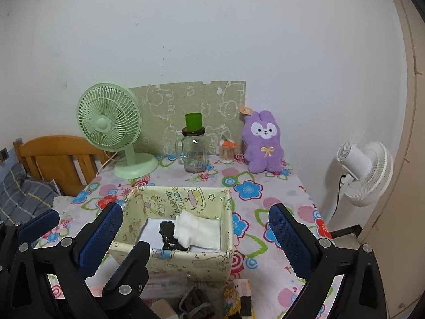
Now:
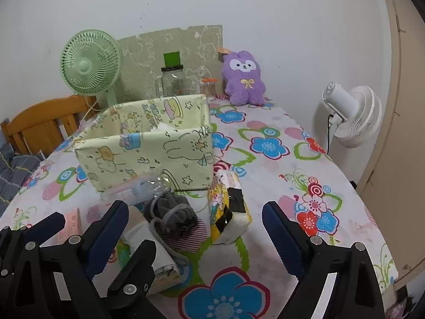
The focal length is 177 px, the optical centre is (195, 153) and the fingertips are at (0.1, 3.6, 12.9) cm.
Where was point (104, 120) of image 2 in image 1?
[129, 205]
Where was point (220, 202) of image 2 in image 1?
[234, 304]
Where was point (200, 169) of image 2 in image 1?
[220, 273]
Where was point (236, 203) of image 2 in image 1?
[246, 309]
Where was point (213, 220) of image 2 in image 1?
[226, 313]
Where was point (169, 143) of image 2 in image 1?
[197, 261]
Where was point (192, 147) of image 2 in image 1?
[216, 263]
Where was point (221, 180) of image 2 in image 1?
[236, 288]
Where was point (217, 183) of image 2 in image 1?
[233, 288]
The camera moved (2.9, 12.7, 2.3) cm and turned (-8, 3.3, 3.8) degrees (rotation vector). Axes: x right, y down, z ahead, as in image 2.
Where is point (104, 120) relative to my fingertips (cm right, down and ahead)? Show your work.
Same point in image 1: (129, 205)
Lens distortion: too large to triangulate
Depth ≈ 29.4 cm
Right of the camera ≈ -16.8 cm
Down from the camera ≈ -6.2 cm
Offset = (right, down, depth) - fingertips = (-16.8, -6.2, 29.4) - (0.1, 3.6, 12.9) = (-16.9, -9.8, 16.5) cm
Between the fingers? no
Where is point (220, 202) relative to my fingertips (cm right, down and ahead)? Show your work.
Same point in image 1: (234, 304)
Lens distortion: too large to triangulate
Depth ≈ 18.4 cm
Right of the camera = (x - centre x) × depth / focal length = (220 - 195) × 18.4 / 177 = 2.6 cm
Down from the camera = (y - centre y) × depth / focal length = (202 - 153) × 18.4 / 177 = 5.1 cm
Offset = (right, down, depth) - fingertips = (2.6, 5.1, 18.4) - (0.1, 3.6, 12.9) = (2.5, 1.5, 5.5) cm
Between the fingers? no
